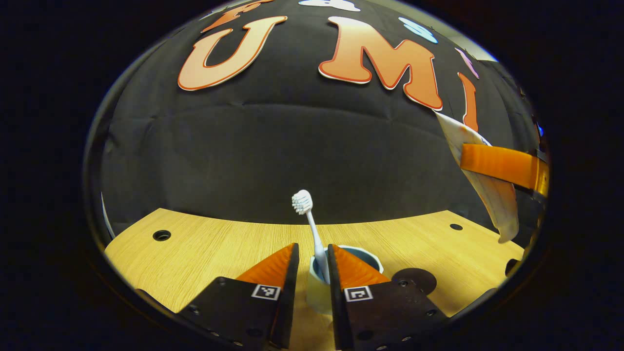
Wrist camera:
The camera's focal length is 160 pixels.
the spot at (313, 213) or the spot at (283, 255) farther away = the spot at (313, 213)
camera-nearest of the spot at (190, 177) and the spot at (360, 286) = the spot at (360, 286)
the spot at (403, 144) range from camera = 344 mm
depth to the spot at (209, 250) = 247 mm
measured depth of the spot at (233, 176) = 340 mm
true distance the spot at (233, 176) to the spot at (283, 255) = 291 mm
